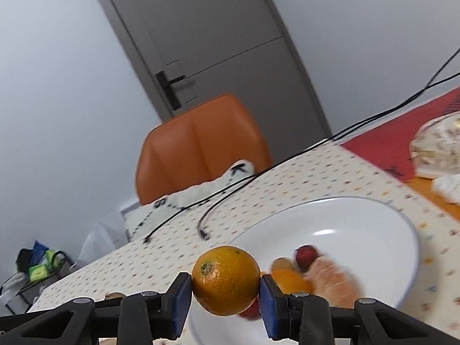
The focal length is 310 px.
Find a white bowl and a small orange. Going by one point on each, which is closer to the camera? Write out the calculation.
White bowl: pixel (362, 234), depth ≈ 27.6 cm
Small orange: pixel (226, 273), depth ≈ 13.1 cm
Comparison: 13.1 < 27.6
Answer: small orange
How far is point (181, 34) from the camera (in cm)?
152.5
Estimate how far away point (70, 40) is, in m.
1.448
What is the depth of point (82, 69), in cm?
152.4
